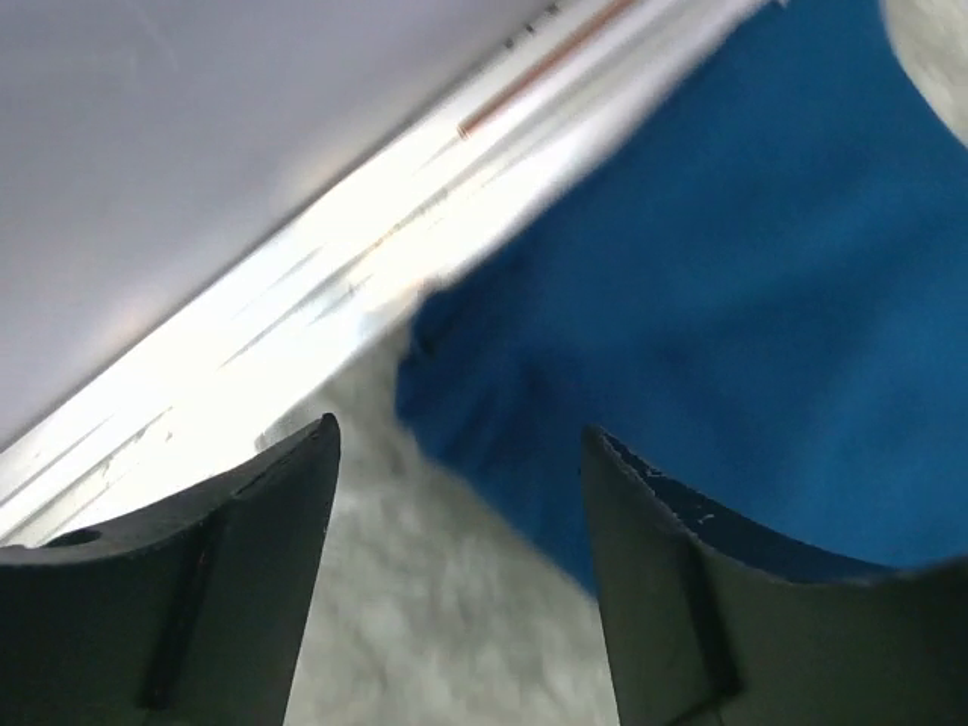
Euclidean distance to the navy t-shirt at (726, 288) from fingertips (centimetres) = 12.0
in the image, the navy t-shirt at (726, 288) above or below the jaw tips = above
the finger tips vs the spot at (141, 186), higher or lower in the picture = lower
